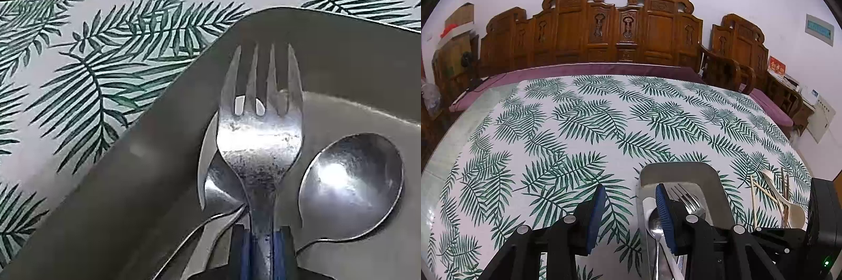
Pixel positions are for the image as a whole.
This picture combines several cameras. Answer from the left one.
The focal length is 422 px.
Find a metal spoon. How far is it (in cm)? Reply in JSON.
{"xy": [352, 185], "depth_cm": 17.3}
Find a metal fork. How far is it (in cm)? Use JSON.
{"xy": [260, 134], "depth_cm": 12.8}
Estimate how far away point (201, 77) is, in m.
0.189
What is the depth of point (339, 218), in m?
0.171
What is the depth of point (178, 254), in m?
0.178
